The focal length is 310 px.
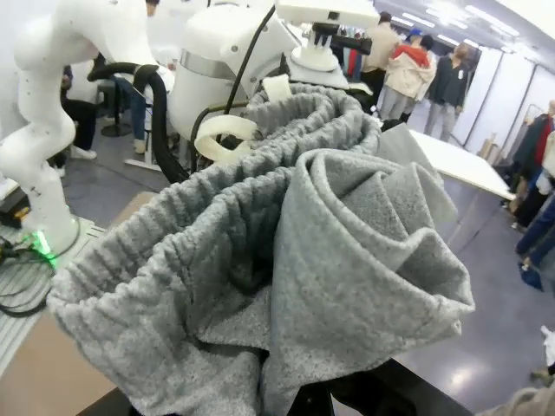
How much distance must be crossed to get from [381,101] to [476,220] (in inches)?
74.12

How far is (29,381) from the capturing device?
1.247 ft

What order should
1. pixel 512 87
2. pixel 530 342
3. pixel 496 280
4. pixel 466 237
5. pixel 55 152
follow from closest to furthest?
pixel 55 152, pixel 530 342, pixel 496 280, pixel 466 237, pixel 512 87

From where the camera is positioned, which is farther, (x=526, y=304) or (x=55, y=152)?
(x=526, y=304)

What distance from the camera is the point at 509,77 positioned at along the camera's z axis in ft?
12.701

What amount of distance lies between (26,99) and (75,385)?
608 millimetres

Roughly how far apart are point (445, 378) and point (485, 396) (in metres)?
0.317

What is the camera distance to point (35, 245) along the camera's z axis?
728mm

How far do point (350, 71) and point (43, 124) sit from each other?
3663 millimetres

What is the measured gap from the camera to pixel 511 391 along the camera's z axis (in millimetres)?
1351

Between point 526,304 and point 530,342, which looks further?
point 526,304

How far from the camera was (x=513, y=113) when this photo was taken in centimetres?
376.7

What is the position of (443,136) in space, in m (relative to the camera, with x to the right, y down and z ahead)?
(2.381, -1.177, 3.995)

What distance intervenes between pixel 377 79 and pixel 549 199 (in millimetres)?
2578

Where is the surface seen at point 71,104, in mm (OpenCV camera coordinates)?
(-1750, -969, 2151)

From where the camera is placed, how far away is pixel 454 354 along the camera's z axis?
1.579 meters

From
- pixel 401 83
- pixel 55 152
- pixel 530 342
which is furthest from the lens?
pixel 401 83

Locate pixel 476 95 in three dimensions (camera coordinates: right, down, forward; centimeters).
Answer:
(372.4, -229.9, 476.5)

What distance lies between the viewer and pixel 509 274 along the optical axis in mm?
2288

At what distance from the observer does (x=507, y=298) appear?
2.034 m

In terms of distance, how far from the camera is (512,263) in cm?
243.2

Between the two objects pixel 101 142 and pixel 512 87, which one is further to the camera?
pixel 512 87

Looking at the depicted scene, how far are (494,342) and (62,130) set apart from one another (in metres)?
2.511
